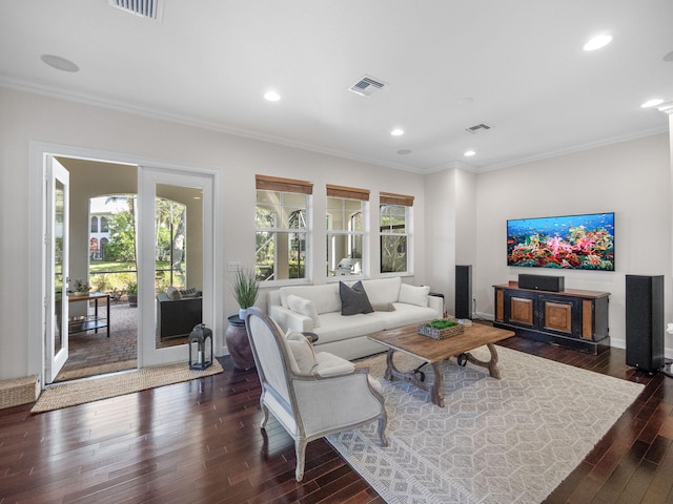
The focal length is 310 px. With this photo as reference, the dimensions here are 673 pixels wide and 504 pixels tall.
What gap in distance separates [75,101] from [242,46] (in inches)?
79.2

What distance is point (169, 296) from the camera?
3.74m

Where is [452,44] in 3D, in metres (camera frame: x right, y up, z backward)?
(0.89, 1.58, -2.36)

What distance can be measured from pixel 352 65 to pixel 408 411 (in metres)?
2.97

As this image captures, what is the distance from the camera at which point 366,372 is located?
2.06 meters

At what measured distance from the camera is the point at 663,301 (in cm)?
359

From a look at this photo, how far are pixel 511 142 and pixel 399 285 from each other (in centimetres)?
271

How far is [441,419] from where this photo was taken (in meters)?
2.49

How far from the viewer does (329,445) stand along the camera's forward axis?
2.19m

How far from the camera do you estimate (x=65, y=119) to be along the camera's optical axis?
304 centimetres

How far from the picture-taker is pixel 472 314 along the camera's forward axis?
227 inches

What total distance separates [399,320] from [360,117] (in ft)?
8.60

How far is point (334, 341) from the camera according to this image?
3.57 meters

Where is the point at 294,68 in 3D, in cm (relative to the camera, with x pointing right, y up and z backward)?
(-36, 158, -267)

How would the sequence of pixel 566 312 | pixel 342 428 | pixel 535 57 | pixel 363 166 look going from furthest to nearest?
1. pixel 363 166
2. pixel 566 312
3. pixel 535 57
4. pixel 342 428

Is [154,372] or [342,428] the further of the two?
[154,372]

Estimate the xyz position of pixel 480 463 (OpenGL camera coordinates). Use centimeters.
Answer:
(92, -136, -198)

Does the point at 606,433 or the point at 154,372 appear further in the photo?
the point at 154,372

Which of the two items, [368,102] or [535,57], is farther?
[368,102]

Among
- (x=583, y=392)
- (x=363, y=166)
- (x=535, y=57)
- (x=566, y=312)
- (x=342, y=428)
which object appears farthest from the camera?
(x=363, y=166)

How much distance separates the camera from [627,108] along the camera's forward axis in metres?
3.40

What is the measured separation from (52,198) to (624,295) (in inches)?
276

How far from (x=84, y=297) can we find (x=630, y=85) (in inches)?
273
